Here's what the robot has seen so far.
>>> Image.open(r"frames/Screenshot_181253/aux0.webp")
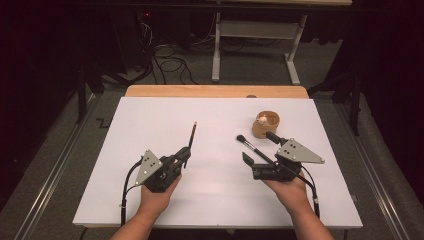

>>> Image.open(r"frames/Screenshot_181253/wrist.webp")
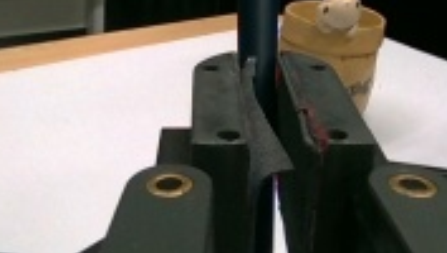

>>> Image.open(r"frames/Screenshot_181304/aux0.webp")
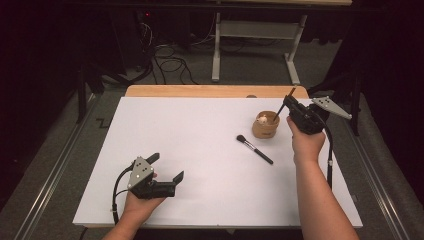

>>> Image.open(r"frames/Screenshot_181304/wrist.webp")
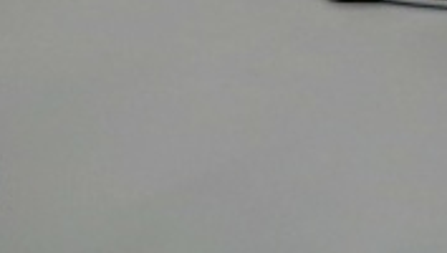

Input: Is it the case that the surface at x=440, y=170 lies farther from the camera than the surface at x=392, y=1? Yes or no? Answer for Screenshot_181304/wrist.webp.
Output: No
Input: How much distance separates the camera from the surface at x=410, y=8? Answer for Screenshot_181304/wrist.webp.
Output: 34 cm
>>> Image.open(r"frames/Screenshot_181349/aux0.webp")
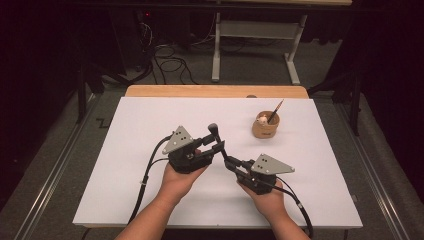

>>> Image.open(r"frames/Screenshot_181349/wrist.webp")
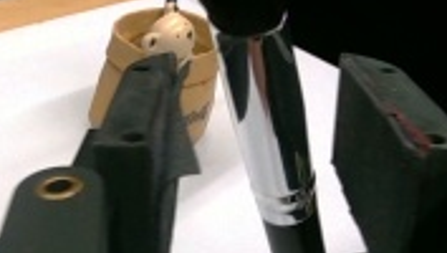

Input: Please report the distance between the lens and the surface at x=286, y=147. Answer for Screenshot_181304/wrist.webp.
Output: 23 cm
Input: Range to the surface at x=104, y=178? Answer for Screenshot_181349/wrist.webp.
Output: 7 cm
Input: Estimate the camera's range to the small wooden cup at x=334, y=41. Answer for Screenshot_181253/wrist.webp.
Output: 36 cm
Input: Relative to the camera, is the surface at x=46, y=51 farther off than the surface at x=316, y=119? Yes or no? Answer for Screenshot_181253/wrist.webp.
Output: Yes
